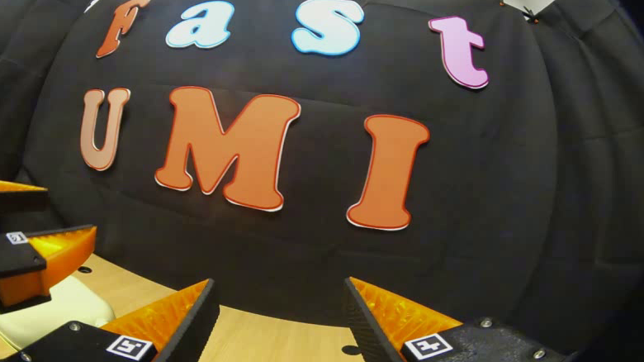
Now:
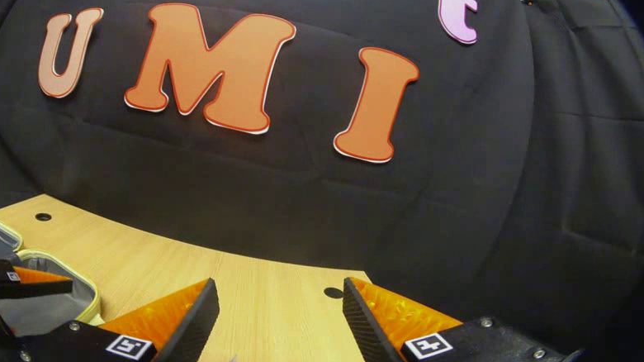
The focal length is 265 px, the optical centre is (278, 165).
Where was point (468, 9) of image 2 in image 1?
[474, 48]
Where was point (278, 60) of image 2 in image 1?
[287, 140]
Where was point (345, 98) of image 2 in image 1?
[355, 171]
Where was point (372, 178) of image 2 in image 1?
[391, 246]
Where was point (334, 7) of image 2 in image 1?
[336, 76]
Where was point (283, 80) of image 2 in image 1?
[293, 158]
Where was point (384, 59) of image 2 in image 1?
[391, 126]
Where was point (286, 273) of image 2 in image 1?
[307, 335]
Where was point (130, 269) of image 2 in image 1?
hidden
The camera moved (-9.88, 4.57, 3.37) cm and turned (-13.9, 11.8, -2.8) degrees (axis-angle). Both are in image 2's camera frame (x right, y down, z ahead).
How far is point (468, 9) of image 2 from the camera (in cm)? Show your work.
In image 1: (474, 48)
Lens distortion: too large to triangulate
Depth by eye: about 49.6 cm
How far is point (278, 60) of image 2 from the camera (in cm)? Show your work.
In image 1: (287, 140)
Lens distortion: too large to triangulate
Depth by eye: about 55.5 cm
